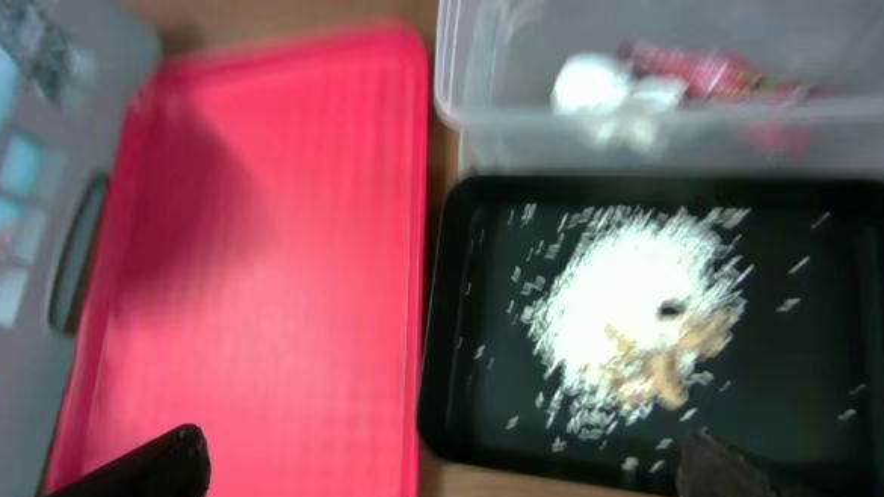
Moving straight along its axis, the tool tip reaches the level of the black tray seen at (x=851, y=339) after 169 mm.
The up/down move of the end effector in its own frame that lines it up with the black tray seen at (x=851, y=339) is 82 mm down.
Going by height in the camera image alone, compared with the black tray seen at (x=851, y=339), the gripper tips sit lower.
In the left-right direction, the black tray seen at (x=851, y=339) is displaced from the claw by 236 mm to the right.
